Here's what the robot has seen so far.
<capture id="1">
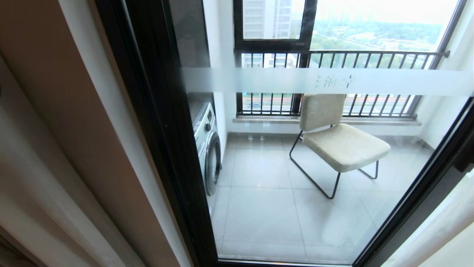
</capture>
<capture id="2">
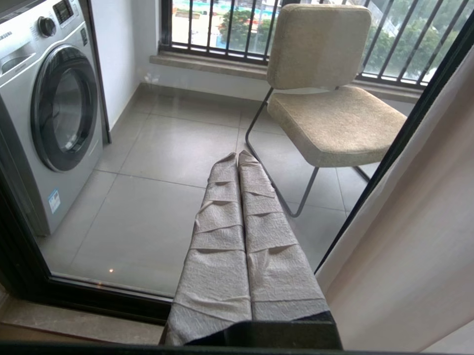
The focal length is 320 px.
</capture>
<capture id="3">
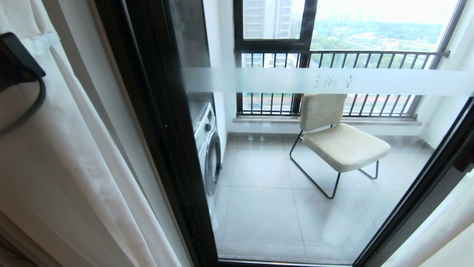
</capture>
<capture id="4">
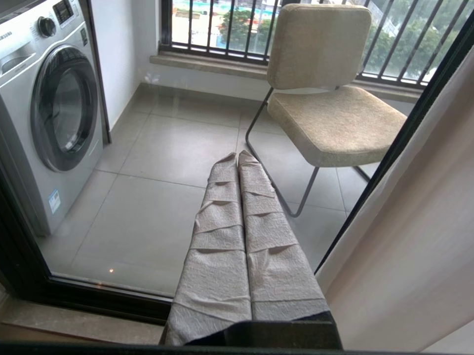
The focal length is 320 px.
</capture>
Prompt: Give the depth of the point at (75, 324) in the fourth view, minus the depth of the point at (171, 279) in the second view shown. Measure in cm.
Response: -17.4 centimetres

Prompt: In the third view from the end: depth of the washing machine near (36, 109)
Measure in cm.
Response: ~94.6 centimetres

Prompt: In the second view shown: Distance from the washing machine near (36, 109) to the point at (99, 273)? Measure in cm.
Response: ~64.0 centimetres

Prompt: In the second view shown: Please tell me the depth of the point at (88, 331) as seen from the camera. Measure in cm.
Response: ~100.7 centimetres

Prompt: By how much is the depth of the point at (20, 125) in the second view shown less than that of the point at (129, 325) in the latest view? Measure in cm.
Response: 14.0 centimetres

